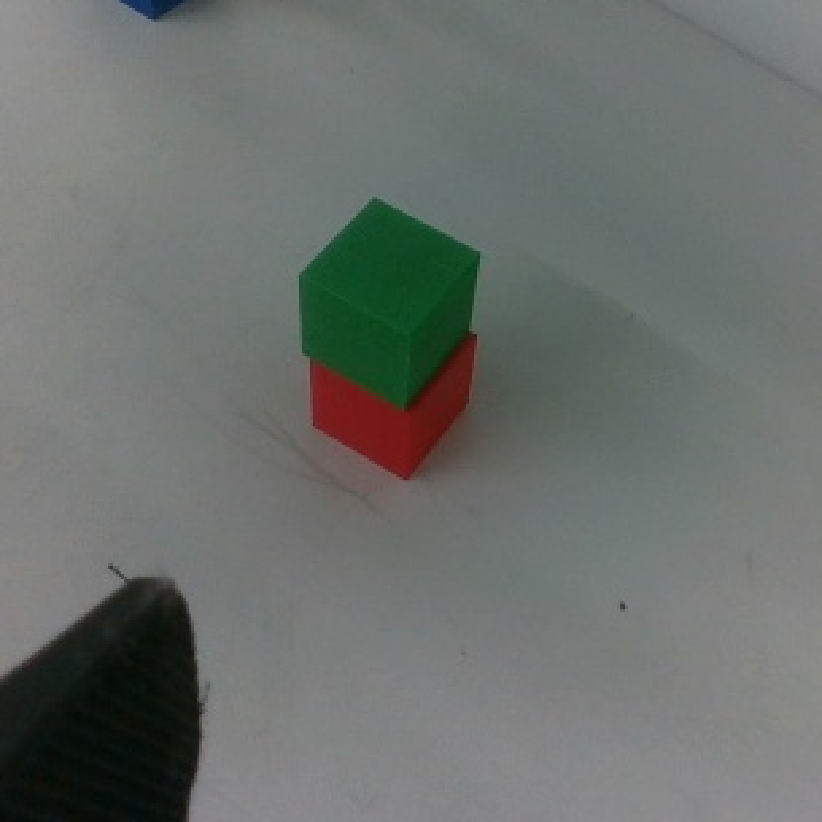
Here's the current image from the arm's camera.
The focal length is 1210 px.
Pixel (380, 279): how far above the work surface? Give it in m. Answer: 0.100 m
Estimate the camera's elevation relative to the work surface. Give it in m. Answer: 0.442 m
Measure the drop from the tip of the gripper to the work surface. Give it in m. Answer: 0.330 m
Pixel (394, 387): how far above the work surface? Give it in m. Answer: 0.061 m
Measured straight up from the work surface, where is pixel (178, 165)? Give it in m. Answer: 0.000 m
